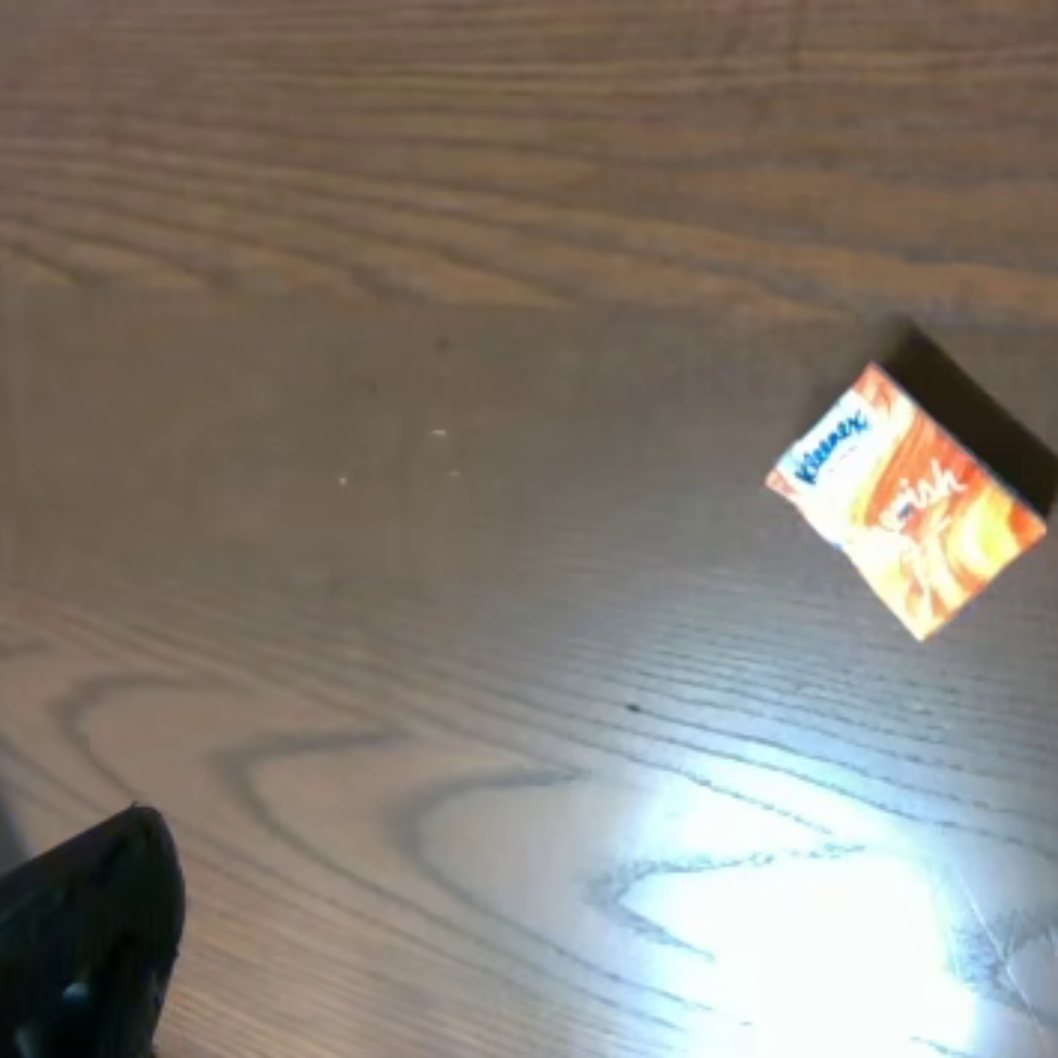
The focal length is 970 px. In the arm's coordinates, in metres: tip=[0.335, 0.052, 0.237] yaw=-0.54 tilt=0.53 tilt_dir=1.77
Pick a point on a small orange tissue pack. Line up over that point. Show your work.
Small orange tissue pack: at (886, 482)
Going straight down, the gripper lands at: (918, 619)
Offset right in the picture ≈ -0.009 m
Offset up in the picture ≈ 0.042 m
Picture right, in the arm's axes = (cos(yaw), sin(yaw)) = (cos(-0.54), sin(-0.54)) = (0.858, -0.514)
Picture up, in the arm's axes = (-sin(yaw), cos(yaw)) = (0.514, 0.858)
Move = offset right × picture right + offset up × picture up = -0.009 × (0.858, -0.514) + 0.042 × (0.514, 0.858) = (0.014, 0.041) m
Target = tip + move = (0.335, 0.052) + (0.014, 0.041) = (0.349, 0.093) m
Distance to move = √(0.014² + 0.041²) = 0.043 m
Lined up to begin with (within 0.02 m)? 0.043 ≥ 0.02, so no
